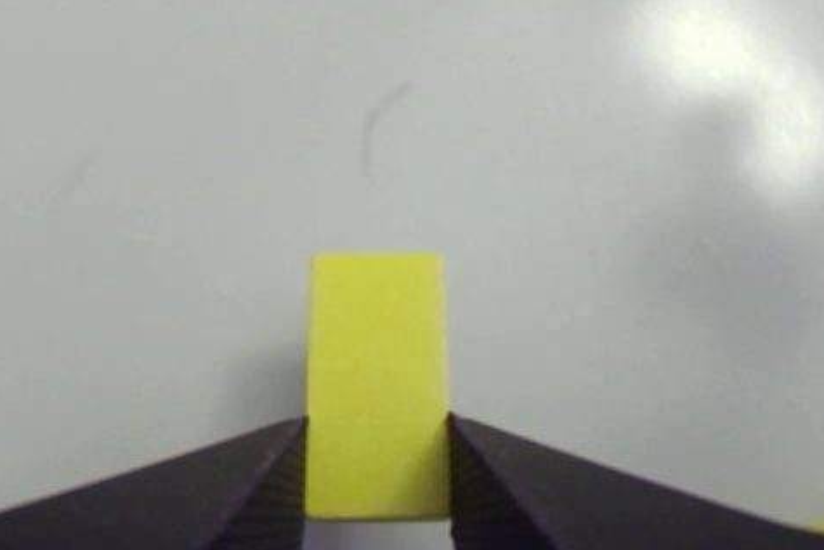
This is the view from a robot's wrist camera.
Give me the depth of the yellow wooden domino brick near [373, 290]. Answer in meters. 0.149 meters.
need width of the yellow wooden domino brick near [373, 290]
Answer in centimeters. 2.5 centimeters.
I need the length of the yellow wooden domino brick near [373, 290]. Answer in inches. 1.9 inches.
